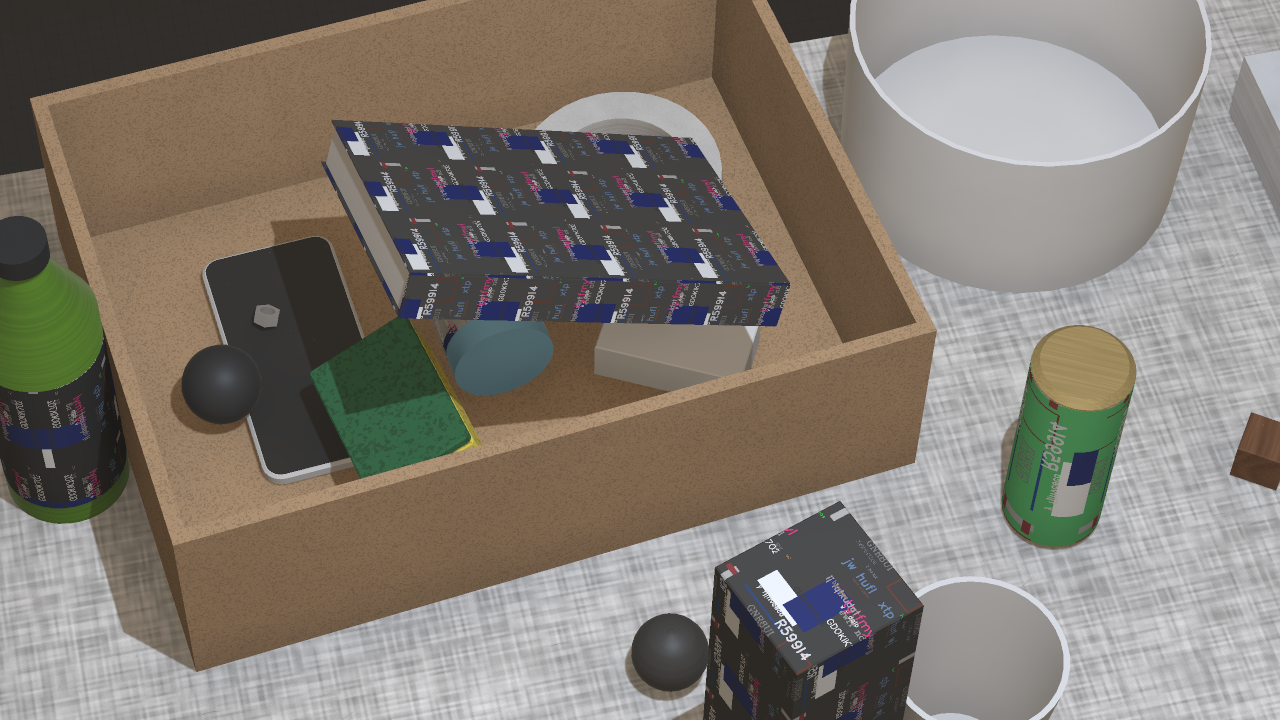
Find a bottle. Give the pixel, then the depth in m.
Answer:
(54, 386), 1.540 m

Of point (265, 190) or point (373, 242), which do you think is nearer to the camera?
point (373, 242)

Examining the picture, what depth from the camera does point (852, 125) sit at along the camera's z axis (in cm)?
173.6

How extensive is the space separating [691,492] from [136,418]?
0.292m

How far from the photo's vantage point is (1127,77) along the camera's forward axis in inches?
71.89

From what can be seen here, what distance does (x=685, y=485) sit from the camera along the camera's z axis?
5.278 ft

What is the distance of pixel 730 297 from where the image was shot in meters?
1.556

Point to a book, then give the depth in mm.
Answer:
(550,226), 1550 mm

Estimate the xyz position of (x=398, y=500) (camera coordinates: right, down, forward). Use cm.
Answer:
(-11.9, 6.9, 152.6)

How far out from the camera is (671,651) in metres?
1.556

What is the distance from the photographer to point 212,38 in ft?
10.003

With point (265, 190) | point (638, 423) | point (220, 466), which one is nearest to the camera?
point (638, 423)

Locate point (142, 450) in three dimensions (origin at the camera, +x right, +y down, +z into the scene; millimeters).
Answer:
(-245, 45, 1521)

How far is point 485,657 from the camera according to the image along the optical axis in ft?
5.232

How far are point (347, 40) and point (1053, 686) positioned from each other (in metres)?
0.530

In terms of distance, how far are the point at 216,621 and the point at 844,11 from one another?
166.0cm

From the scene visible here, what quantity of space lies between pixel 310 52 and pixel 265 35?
1.384 m

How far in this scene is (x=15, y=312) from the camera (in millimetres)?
1510

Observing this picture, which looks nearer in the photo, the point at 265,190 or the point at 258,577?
the point at 258,577
